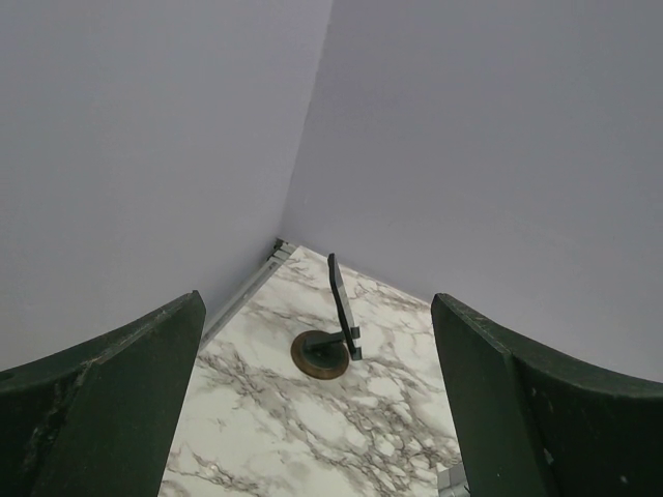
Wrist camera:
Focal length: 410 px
> Estimate the distance between the camera and the point at (199, 231). A rough figure will do.
About 54 centimetres.
> How far from the camera would you say the point at (178, 69) is? A rough figure will do.
About 37 centimetres.
> Roughly how far is the point at (299, 413) from the point at (557, 55) in the actual scene? A rough figure will do.
About 62 centimetres.
> How far does the point at (241, 373) lie from the point of view of this shot? A rough figure will do.
About 57 centimetres.
> Taking depth into account, what's the distance between the point at (199, 231) and the point at (178, 69)? A rough figure will do.
About 22 centimetres.
> Of the point at (90, 441) and the point at (557, 55), which one is farther from the camera?
The point at (557, 55).
> Identify the one closer to the camera: the point at (299, 413) or the point at (478, 350).
The point at (478, 350).
